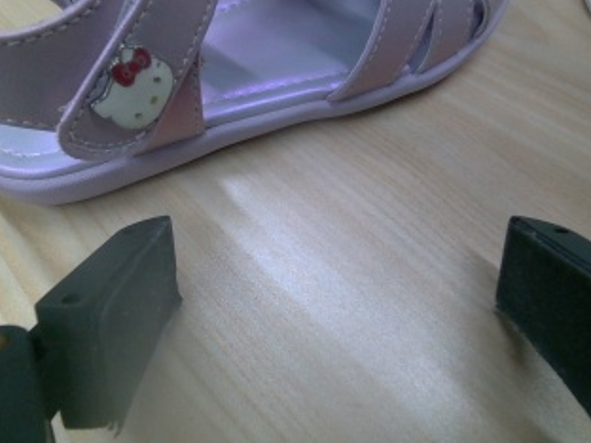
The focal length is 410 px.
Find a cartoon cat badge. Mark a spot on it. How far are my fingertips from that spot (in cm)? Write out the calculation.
Where the fingertips would meet: at (333, 239), depth ~ 11.2 cm
Cartoon cat badge: at (131, 86), depth ~ 7.7 cm
Ahead = object depth - fingertip depth = 7.7 - 11.2 = -3.5 cm
Right of the fingertips ~ -4.1 cm
Down from the fingertips ~ -3.1 cm
Distance = sqrt(ahead**2 + right**2 + down**2) = sqrt((-3.5)**2 + (-4.1)**2 + (-3.1)**2) = 6.2 cm
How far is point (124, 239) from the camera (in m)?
0.079
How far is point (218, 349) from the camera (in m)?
0.097
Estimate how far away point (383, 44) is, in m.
0.106
